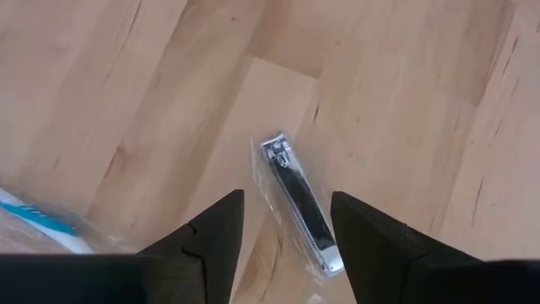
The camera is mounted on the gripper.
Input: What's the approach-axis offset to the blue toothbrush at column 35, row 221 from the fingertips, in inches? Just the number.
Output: 0.7
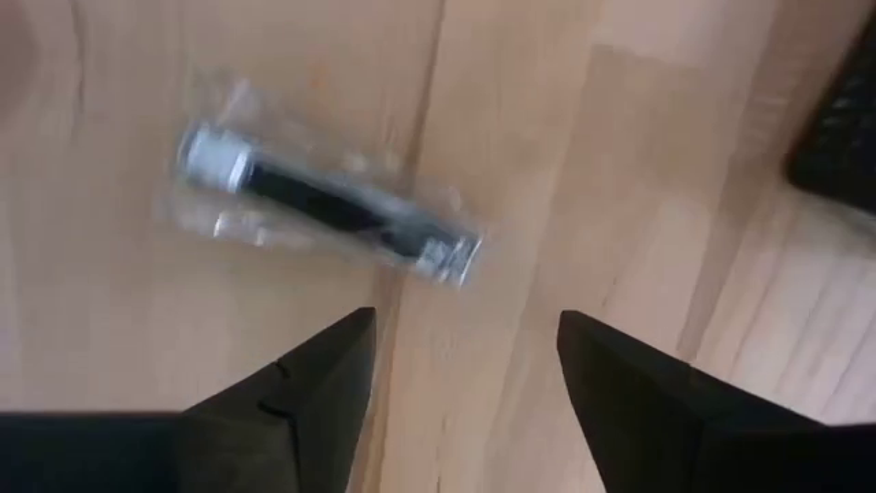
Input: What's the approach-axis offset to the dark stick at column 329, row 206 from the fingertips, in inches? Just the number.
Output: 0.5
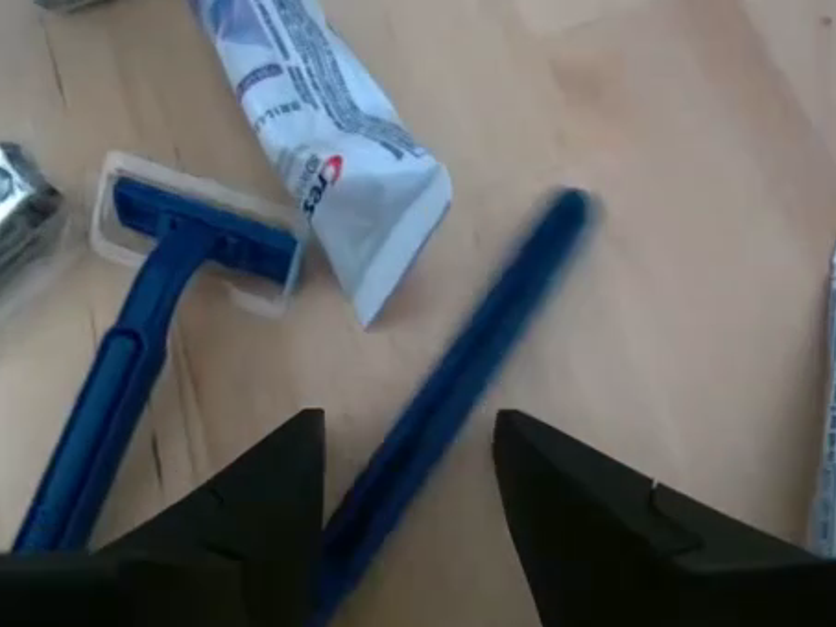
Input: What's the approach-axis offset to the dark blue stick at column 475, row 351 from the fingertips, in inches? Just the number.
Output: 0.4
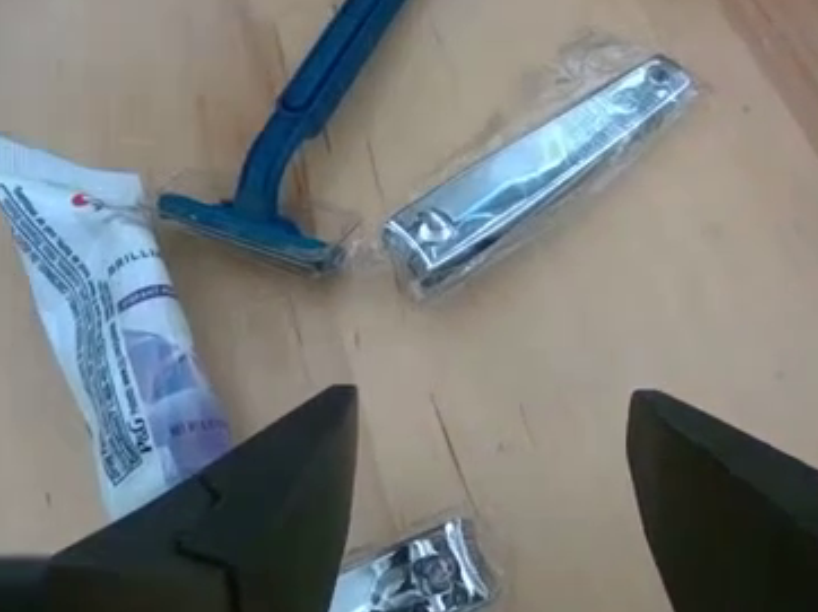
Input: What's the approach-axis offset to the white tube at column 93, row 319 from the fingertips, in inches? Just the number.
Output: 1.0
